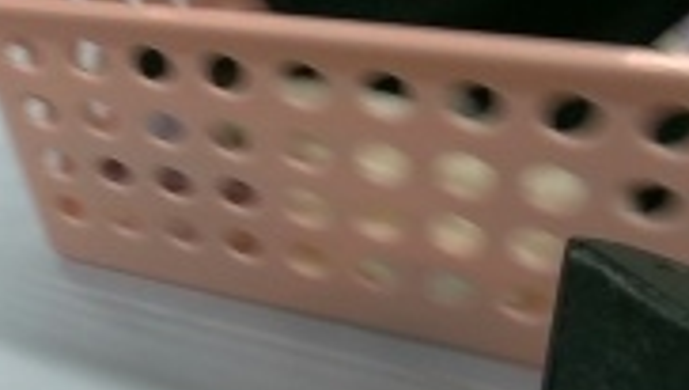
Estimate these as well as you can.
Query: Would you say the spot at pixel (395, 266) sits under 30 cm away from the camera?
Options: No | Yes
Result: Yes
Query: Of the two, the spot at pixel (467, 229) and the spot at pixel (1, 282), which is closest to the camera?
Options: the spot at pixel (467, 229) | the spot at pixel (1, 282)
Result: the spot at pixel (467, 229)
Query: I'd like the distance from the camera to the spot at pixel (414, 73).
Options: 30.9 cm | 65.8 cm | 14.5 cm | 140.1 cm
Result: 14.5 cm
